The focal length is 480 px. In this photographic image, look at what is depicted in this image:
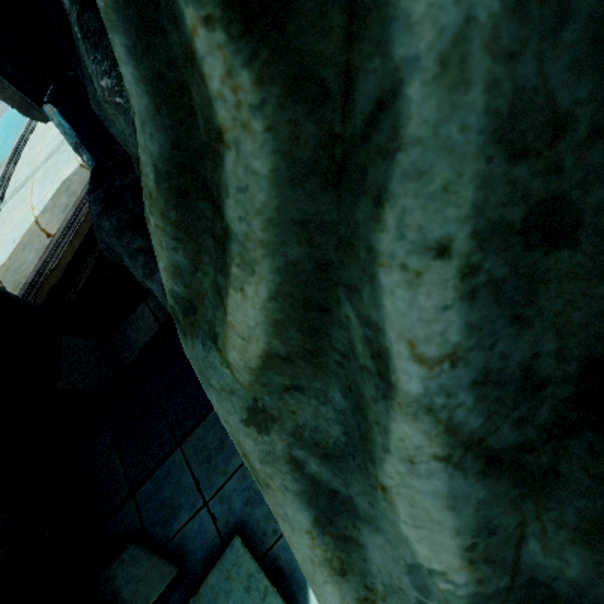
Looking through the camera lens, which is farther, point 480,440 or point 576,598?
point 576,598

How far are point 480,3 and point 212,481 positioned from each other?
5113 millimetres

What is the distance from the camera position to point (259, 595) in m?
4.00

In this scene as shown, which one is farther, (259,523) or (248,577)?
(259,523)

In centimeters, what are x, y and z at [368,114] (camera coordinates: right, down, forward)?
(7, -20, 52)

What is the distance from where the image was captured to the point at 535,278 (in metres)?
0.58

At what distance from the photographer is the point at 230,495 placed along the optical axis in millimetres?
4756

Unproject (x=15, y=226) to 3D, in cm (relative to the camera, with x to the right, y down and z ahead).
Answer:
(-611, -162, 952)

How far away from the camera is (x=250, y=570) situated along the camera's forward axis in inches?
163

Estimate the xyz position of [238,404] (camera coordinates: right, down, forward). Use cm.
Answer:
(-13, 20, 96)

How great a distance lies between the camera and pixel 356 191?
0.56m

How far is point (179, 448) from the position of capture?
5.39 metres

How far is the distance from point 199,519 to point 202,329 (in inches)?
178

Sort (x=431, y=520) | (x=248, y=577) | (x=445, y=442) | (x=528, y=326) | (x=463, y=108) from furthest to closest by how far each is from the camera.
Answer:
(x=248, y=577), (x=431, y=520), (x=445, y=442), (x=528, y=326), (x=463, y=108)

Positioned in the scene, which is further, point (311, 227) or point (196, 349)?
point (196, 349)

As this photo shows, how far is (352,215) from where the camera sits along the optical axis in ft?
1.92

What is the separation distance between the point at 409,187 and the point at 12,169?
1414 cm

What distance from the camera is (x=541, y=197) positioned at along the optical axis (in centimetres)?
52

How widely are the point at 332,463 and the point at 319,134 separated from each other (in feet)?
1.96

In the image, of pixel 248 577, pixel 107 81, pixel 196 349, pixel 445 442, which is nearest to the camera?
pixel 445 442

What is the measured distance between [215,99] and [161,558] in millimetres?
5108

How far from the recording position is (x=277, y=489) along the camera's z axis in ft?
3.13

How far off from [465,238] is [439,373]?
175 mm
